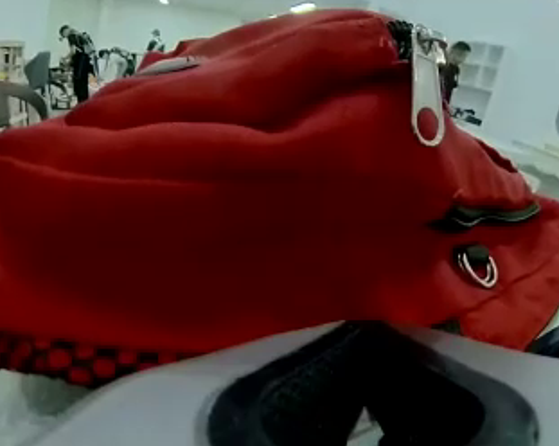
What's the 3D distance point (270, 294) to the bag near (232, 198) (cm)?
4.6 centimeters
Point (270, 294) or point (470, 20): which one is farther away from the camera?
Point (470, 20)
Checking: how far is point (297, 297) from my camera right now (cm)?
12.6 centimeters
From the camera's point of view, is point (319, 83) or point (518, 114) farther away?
Point (518, 114)
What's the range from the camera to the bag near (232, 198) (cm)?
12.2 centimeters
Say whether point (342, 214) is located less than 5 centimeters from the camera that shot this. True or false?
False
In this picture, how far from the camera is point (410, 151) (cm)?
10.7 centimeters
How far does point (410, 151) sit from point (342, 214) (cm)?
4.2 centimeters
